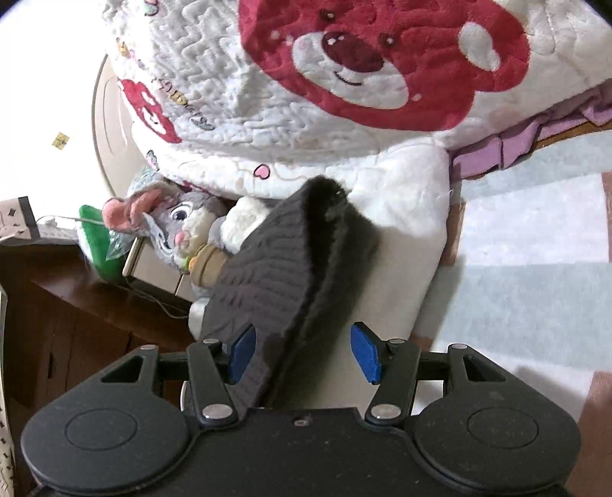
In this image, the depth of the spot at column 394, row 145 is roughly 297mm.
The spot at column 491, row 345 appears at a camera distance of 164mm.
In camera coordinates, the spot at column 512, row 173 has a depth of 189mm.
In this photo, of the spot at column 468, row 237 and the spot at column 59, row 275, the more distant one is the spot at column 59, row 275.
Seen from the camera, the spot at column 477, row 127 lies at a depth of 218mm.
